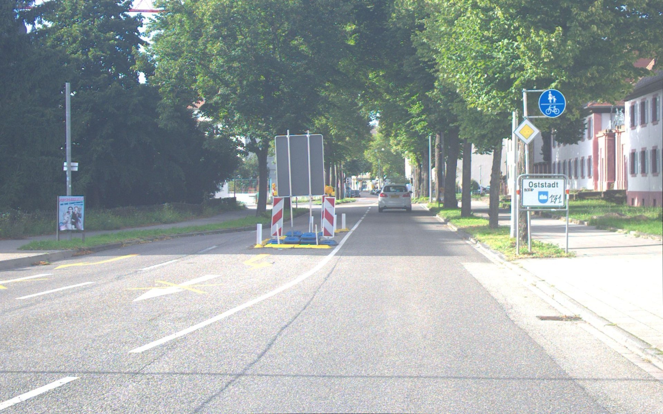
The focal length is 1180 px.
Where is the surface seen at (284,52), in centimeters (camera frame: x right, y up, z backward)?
(-189, 633, -5002)

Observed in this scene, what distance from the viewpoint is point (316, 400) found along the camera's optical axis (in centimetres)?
874

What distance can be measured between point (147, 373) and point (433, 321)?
17.1 feet

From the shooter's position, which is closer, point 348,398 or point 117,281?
point 348,398

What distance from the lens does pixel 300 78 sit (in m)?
47.9

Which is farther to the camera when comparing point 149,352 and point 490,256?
point 490,256

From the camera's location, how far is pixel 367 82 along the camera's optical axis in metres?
65.6

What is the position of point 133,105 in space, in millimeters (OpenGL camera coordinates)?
(-9491, 4693, -57395)

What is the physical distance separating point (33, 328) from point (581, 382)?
611 cm

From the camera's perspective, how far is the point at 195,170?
207ft

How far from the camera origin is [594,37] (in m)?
24.5

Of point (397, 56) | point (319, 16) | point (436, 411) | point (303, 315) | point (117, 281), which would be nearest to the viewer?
point (436, 411)

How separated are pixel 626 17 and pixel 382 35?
34.2 meters

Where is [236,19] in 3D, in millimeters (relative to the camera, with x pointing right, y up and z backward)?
(-3518, 6910, -44814)

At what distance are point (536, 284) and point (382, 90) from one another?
46.2m

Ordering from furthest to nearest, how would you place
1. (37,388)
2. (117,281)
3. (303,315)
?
(117,281), (303,315), (37,388)

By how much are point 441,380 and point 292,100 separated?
39.1 meters

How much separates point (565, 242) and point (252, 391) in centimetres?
2234

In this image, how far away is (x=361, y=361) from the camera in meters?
10.7

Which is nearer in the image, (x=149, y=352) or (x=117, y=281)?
(x=149, y=352)

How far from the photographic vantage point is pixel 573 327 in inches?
547

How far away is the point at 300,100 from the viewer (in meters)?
48.1

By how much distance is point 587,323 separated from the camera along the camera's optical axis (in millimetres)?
14436
